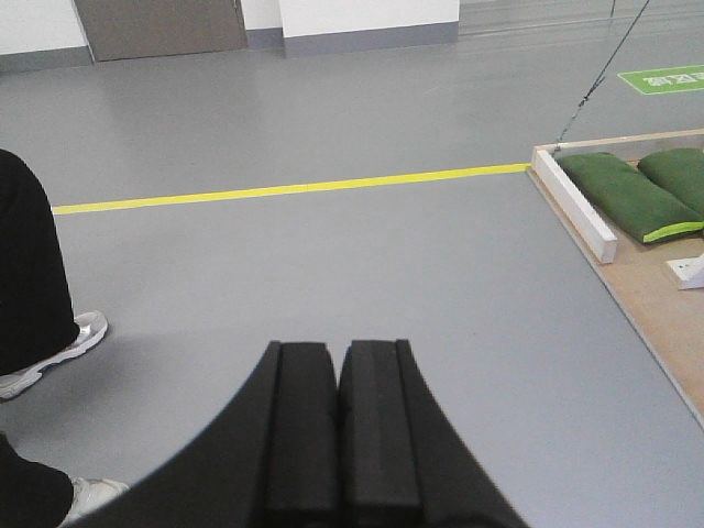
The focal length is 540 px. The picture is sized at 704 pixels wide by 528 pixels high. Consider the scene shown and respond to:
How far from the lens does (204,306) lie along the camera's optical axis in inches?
56.96

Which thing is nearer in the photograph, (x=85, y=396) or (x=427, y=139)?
(x=85, y=396)

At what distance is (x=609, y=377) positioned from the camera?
1148mm

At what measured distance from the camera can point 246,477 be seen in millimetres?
86

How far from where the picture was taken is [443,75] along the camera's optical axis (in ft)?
8.744

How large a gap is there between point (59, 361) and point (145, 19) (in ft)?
8.163

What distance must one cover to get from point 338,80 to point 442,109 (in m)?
0.637

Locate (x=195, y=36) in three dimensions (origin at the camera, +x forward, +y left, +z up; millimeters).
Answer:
(3243, 853, 1197)

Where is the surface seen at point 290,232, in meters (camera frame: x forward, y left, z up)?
(1.689, 0.150, 0.018)

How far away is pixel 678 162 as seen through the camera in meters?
1.629

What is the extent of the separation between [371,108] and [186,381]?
1.559 m

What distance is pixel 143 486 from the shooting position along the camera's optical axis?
0.090 metres

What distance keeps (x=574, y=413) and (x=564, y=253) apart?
52.6 cm

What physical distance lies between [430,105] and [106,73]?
1945 mm

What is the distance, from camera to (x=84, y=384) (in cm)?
126.6

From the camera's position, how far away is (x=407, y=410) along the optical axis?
0.368 ft

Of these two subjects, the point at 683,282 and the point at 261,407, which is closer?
the point at 261,407

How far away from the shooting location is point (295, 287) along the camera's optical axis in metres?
1.472

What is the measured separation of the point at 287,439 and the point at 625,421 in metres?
1.159

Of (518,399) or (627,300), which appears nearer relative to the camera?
(518,399)

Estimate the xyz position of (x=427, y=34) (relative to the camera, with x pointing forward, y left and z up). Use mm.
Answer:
(3020, -488, 1129)

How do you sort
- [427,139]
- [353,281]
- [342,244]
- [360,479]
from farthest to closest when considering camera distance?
[427,139], [342,244], [353,281], [360,479]

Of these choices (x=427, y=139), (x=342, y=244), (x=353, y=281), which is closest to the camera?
(x=353, y=281)
